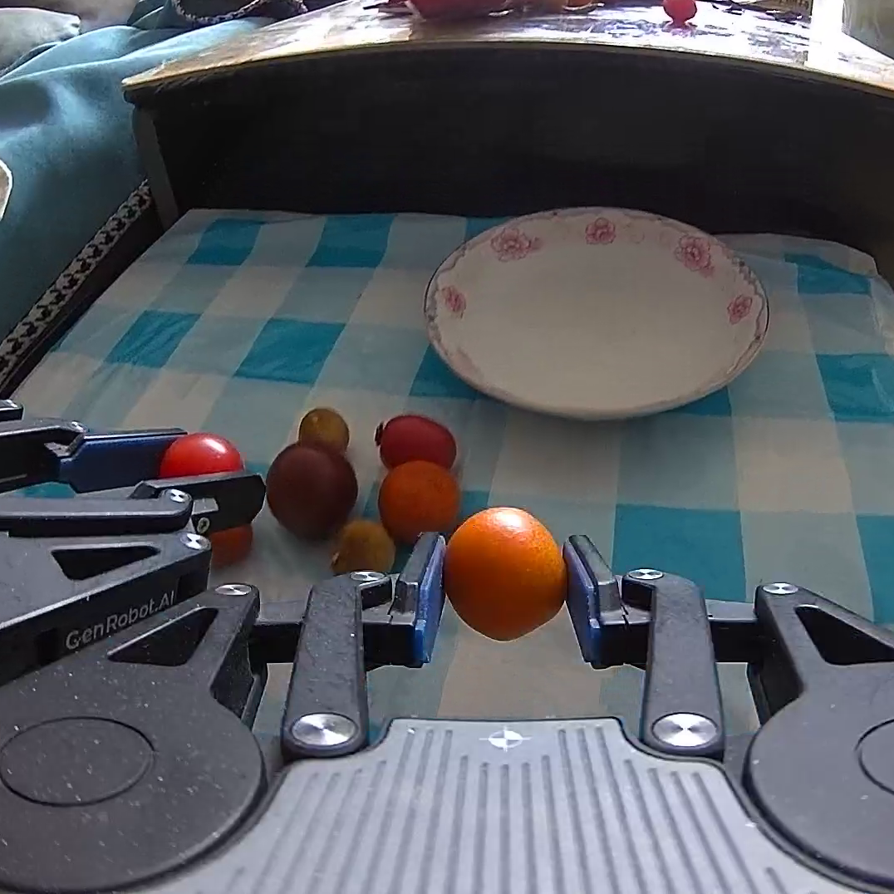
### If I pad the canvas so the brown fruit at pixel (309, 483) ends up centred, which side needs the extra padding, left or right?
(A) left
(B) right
A

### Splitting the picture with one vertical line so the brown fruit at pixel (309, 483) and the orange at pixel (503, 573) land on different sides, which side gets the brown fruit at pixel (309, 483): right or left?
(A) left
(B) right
A

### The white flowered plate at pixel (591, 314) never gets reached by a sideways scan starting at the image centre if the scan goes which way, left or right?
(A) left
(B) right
A

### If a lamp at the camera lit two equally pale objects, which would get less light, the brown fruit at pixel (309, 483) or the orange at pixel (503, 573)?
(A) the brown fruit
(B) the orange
A

